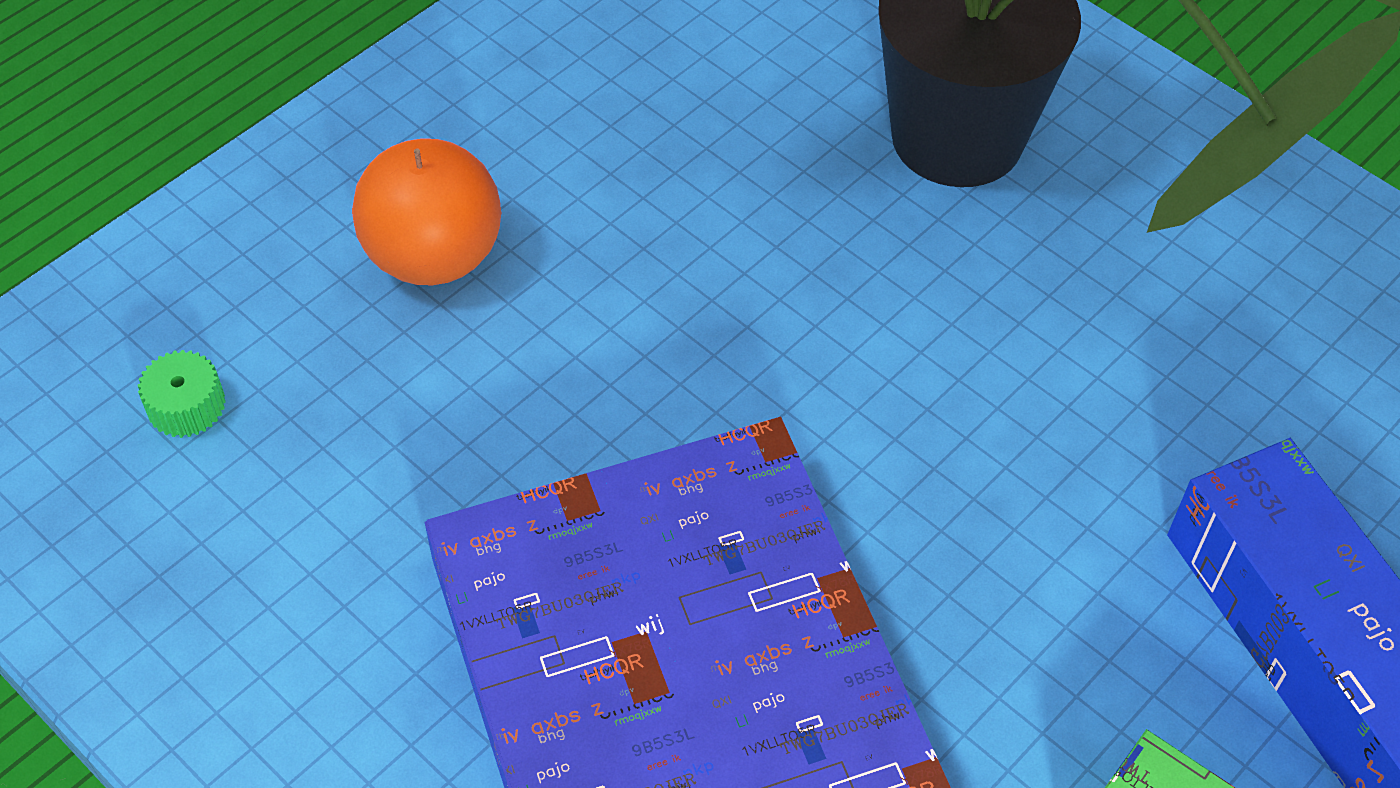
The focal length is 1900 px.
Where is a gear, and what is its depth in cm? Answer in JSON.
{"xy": [181, 393], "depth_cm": 80.1}
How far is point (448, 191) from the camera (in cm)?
81.5
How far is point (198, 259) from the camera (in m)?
0.865
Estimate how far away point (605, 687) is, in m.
0.710
